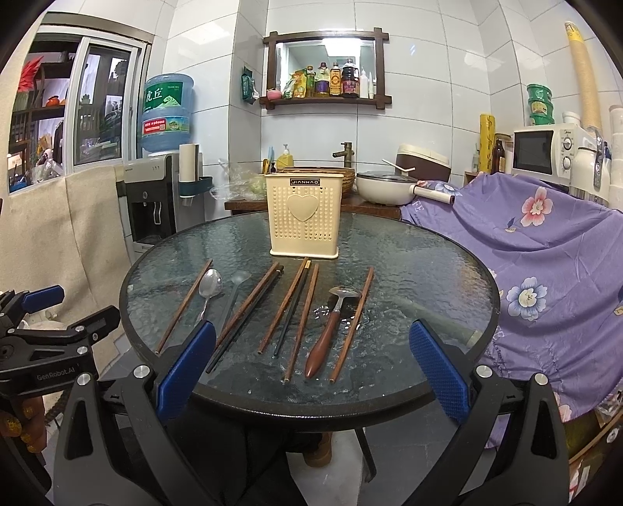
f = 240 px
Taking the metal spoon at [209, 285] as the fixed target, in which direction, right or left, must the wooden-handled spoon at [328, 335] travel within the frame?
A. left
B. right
A. left
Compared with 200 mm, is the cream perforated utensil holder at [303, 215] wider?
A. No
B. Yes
A. No
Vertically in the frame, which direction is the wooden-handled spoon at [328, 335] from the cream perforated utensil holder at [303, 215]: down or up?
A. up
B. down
B. down
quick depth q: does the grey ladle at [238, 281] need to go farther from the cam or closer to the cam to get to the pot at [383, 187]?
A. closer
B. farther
B. farther
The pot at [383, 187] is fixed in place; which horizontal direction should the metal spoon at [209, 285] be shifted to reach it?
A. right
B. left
A. right
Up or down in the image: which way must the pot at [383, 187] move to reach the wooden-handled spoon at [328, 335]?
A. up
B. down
B. down
